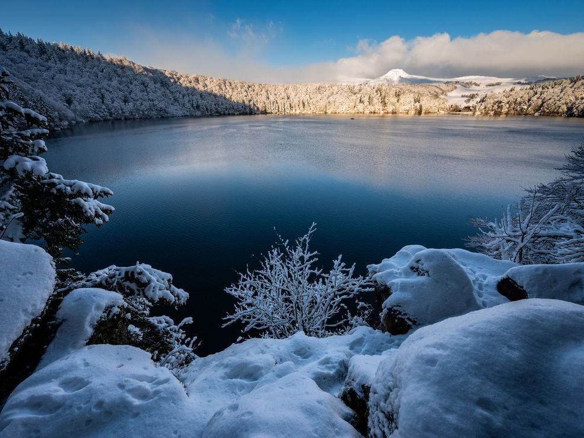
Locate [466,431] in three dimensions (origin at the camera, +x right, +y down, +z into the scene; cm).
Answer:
(180, 219, 265)

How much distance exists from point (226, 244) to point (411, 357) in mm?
20092

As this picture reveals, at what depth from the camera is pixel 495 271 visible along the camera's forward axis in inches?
373

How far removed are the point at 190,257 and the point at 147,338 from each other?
13700mm

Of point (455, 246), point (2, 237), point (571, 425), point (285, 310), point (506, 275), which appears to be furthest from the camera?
point (455, 246)

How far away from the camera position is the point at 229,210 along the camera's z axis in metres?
28.1

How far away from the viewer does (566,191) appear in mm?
13380

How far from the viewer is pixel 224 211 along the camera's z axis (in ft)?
91.2

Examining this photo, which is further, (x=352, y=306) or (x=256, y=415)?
(x=352, y=306)

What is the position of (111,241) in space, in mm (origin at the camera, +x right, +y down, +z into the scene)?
(-16126, 2048, 22594)

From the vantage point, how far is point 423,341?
12.3 feet

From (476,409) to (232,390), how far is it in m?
4.79

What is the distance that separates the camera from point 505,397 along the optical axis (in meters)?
2.84

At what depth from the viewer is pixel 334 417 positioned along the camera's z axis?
3.93 metres

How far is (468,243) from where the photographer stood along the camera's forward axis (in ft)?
67.1

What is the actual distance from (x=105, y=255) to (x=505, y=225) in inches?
1118

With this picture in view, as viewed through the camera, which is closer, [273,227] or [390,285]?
[390,285]

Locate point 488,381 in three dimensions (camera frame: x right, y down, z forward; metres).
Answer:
(2.27, 1.87, 2.97)

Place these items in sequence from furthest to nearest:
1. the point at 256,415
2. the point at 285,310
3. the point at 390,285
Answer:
the point at 285,310
the point at 390,285
the point at 256,415

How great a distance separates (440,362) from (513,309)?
4.79 feet

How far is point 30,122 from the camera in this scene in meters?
6.06

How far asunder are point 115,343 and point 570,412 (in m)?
7.93
